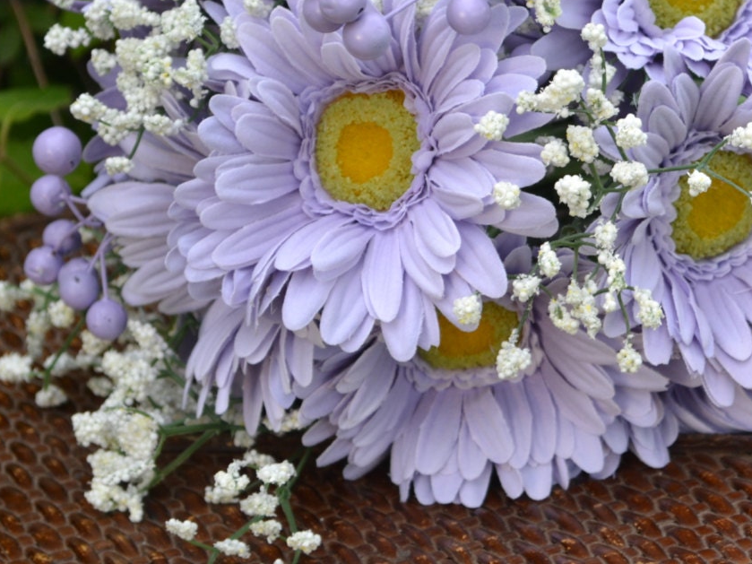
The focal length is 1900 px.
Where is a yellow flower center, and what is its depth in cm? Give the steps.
Pixel: (367, 147)
Opposite edges: (362, 203), (372, 94)
Span in the image = sqrt((372 - 362)^2 + (203 - 94)^2) = 109 px
Actual span: about 2.9 cm
Depth = focal length * actual span / span in the image = 1900 * 2.9 / 109 = 50.6 cm
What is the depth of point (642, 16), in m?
0.509
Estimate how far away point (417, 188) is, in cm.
48.9
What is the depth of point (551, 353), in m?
0.520
